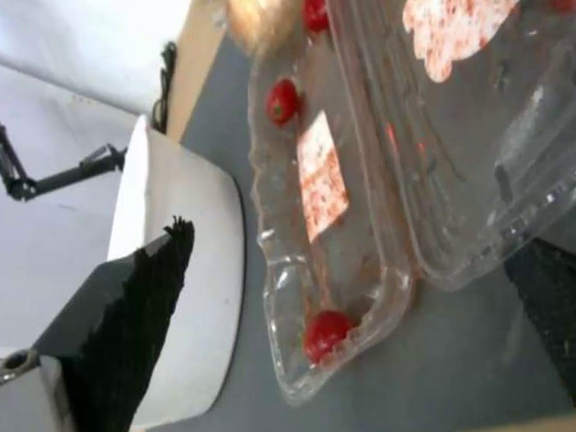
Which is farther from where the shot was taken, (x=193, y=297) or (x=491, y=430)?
(x=193, y=297)

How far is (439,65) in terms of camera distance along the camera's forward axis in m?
0.171

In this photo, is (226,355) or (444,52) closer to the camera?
(444,52)

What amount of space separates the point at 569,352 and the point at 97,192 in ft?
4.129

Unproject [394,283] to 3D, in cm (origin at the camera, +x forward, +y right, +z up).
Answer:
(17.8, 5.3, -2.5)

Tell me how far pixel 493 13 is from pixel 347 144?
0.322 feet

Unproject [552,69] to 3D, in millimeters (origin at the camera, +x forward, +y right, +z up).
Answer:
(123, 94, 39)

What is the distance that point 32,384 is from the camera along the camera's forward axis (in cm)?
7.0

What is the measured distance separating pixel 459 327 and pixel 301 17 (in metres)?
0.221

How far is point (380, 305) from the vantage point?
0.182 metres

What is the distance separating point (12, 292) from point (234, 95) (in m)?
0.841

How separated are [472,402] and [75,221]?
1228 millimetres

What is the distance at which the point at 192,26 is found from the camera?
0.698 m

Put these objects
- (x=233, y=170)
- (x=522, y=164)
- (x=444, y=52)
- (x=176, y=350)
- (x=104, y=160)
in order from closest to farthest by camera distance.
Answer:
(x=522, y=164), (x=444, y=52), (x=176, y=350), (x=233, y=170), (x=104, y=160)

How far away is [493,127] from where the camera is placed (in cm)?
14.3

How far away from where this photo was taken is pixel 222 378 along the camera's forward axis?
12.42 inches

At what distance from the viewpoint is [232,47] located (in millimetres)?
472

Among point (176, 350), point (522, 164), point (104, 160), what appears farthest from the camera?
point (104, 160)

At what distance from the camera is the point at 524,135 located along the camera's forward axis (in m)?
0.130

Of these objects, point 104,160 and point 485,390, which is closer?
point 485,390

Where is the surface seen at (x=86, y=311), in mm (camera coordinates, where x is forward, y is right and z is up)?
(86, -45, -16)

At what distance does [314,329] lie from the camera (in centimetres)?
20.2

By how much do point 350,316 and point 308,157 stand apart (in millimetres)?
95
